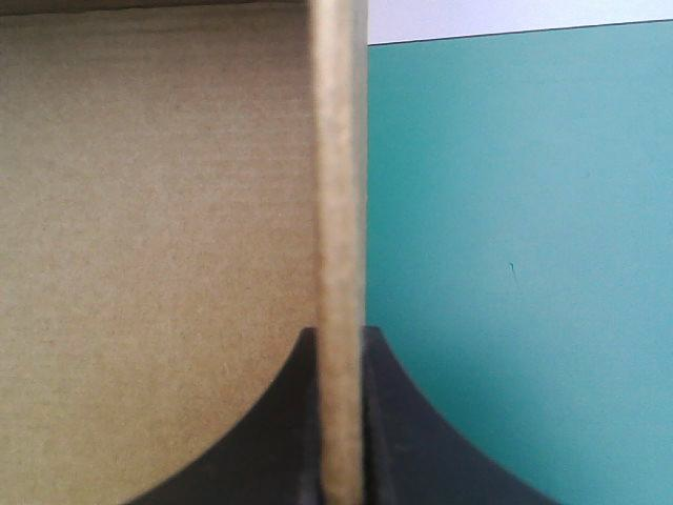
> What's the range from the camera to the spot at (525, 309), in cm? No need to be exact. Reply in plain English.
It's roughly 36 cm from the lens.
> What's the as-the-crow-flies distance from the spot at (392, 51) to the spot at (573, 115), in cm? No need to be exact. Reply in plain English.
I'd say 18 cm.
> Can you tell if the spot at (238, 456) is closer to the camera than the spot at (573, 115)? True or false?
True.
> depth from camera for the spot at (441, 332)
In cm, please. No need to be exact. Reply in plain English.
Estimated at 38 cm.
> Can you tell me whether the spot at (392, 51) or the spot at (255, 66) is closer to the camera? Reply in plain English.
That's the spot at (255, 66).
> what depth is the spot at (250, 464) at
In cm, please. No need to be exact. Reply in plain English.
Maybe 7 cm.
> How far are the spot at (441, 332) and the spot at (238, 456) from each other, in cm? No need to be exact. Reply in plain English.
About 33 cm.
